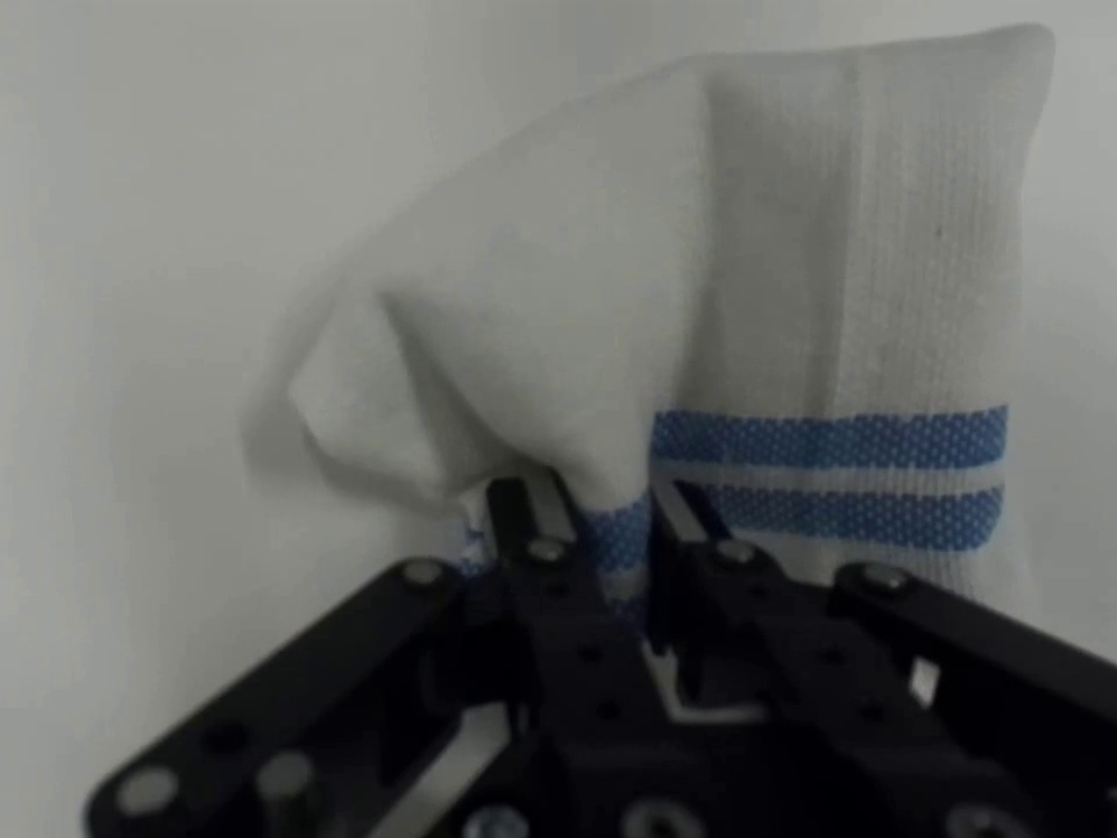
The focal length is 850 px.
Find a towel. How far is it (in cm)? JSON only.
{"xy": [694, 289], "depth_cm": 15.1}
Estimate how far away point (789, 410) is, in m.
0.151
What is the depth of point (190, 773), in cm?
8.4
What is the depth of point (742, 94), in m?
0.141
